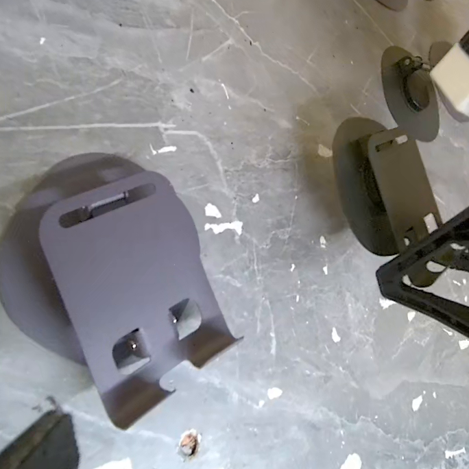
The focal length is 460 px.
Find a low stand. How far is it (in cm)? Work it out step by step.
Pixel: (128, 291)
Edges: (36, 184), (180, 363)
Apparent span = √((180 − 36)² + (363 − 184)²) = 230 px
True span ≈ 9.1 cm
Depth = focal length × true span / apparent span = 460 × 9.1 / 230 = 18.2 cm
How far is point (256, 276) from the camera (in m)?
0.25
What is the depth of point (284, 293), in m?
0.26
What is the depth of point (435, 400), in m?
0.33
